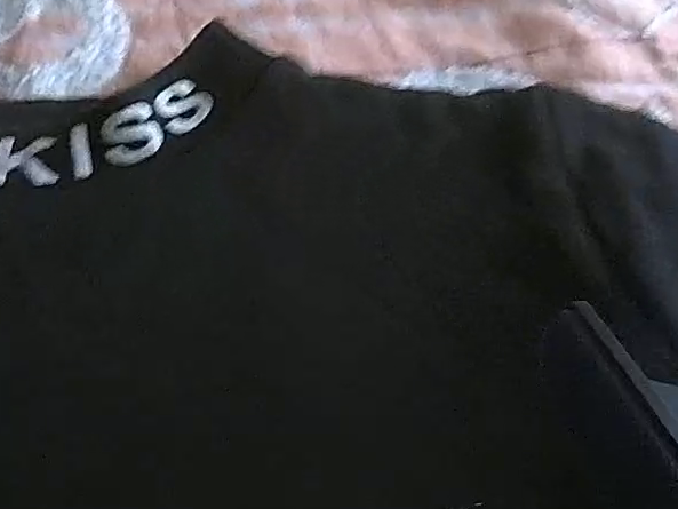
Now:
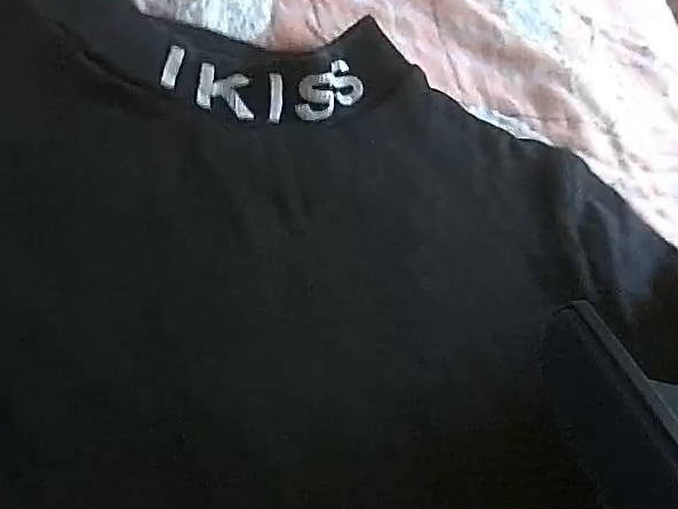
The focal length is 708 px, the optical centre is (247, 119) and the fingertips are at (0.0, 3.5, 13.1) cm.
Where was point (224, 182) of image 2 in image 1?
[28, 257]
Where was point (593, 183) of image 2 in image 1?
[599, 116]
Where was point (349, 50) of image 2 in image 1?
[193, 68]
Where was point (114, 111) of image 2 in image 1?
out of view
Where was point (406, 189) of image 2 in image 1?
[268, 207]
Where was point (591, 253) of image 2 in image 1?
[593, 212]
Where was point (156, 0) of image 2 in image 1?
out of view
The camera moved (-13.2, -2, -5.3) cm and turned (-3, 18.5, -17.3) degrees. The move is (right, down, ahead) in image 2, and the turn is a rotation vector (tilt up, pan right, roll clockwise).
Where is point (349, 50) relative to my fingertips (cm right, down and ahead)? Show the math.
In image 1: (193, 68)
Lens distortion: small
With the camera's turn undone = (193, 68) rotated by (3, -18.5, 17.3) degrees = (-23, -26)
Parallax in x = -23 - 349 = -372 px
Pixels from centre = -23 - 247 = -270 px
Depth = (focal length * move right - pixels from centre * move ahead) / parallax = (708 * (-13.2) - (-270) * (-5.3)) / (-372) = (-9345.6 - 1431) / (-372) = -10776.6 / (-372) = 29.0 cm
Right of the camera = (x - centre x) * depth / focal length = (349 - 247) * 29.0 / 708 = 4.2 cm
Down from the camera = (y - centre y) * depth / focal length = (50 - 119) * 29.0 / 708 = -2.8 cm
Offset = (right, down, depth) - fingertips = (4.2, -2.8, 29.0) - (0.0, 3.5, 13.1) = (4.2, -6.3, 15.9) cm
Would closing now pinch that exact spot? no
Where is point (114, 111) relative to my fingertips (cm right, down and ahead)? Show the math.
In image 1: out of view, so can't triangulate
Depth by eye: about 21.6 cm
Right of the camera = (x - centre x) * depth / focal length = (114 - 247) * 21.6 / 708 = -4.1 cm
Down from the camera = (y - centre y) * depth / focal length = (111 - 119) * 21.6 / 708 = -0.2 cm
Offset = (right, down, depth) - fingertips = (-4.1, -0.2, 21.6) - (0.0, 3.5, 13.1) = (-4.1, -3.7, 8.5) cm
Would closing now pinch that exact spot? no
